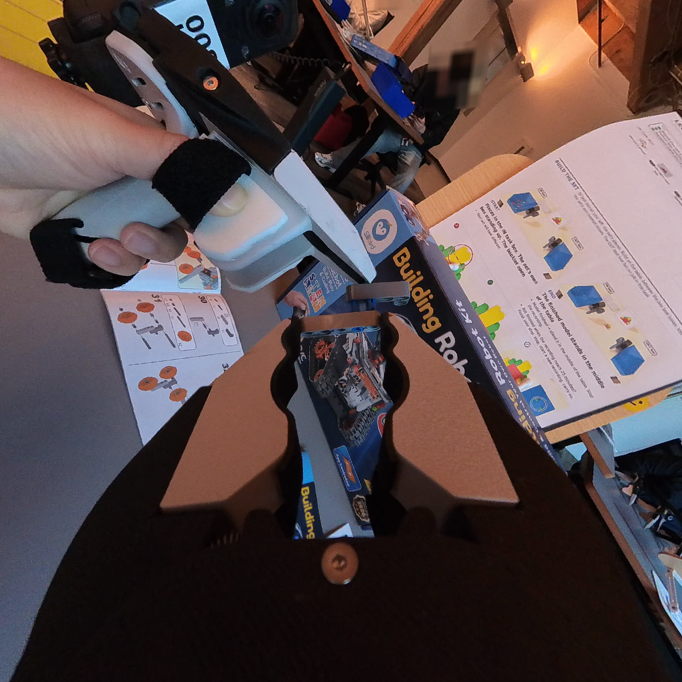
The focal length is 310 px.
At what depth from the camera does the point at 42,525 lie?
20.8cm

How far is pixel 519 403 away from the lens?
27.7 cm

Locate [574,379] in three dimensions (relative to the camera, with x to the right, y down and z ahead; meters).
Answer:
(0.261, 0.043, 0.343)

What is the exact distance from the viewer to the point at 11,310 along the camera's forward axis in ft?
0.831

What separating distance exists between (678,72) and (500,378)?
687.4 centimetres

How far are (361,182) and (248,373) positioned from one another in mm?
3320

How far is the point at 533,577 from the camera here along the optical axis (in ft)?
0.165

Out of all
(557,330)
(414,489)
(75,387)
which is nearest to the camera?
(414,489)

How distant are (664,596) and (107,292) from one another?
1.980 meters

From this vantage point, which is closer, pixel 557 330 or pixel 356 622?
pixel 356 622

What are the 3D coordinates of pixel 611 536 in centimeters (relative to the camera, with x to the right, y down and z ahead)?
(112.3, 81.1, 126.1)

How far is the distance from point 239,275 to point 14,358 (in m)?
0.211

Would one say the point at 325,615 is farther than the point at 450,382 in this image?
No

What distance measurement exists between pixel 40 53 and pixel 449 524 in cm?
55.5

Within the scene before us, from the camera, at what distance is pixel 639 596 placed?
1.210m

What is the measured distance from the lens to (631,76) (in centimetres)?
453.4

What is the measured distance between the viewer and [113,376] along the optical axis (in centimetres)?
27.8

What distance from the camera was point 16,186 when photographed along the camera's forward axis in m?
0.127

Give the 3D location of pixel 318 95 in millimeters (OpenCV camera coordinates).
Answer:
(-41, -462, 598)

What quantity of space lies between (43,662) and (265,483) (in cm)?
3.8

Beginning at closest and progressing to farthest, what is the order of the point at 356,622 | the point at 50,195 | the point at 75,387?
the point at 356,622 → the point at 50,195 → the point at 75,387

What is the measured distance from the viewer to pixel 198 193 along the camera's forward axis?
126 mm
